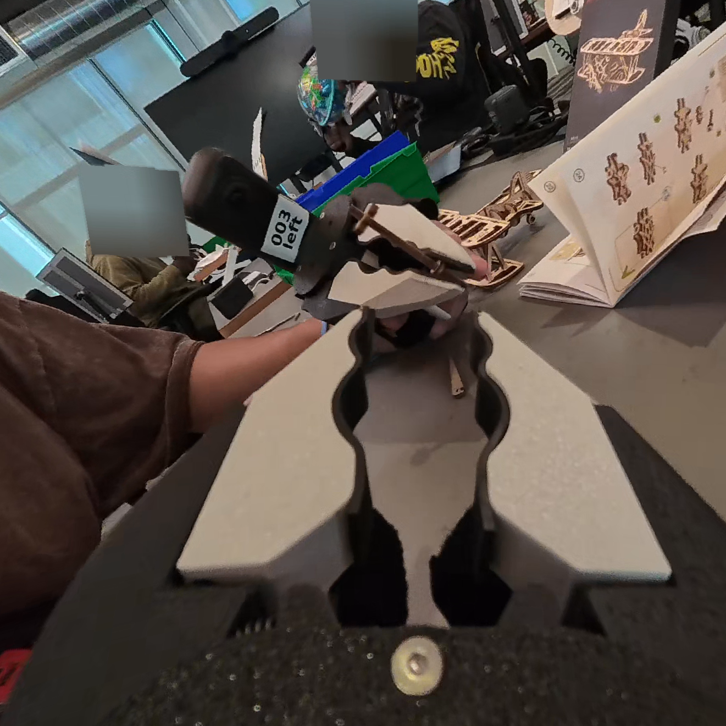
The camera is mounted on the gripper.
What's the camera's distance to pixel <517, 557>? (Unit: millimetres)
66 mm
distance camera the partly built wooden biplane model at <492, 221>
(Unit: millimetres)
354 mm
Distance of pixel <45, 207> relative to the partly built wooden biplane model at <492, 221>? (Unit: millimetres)
5577 mm
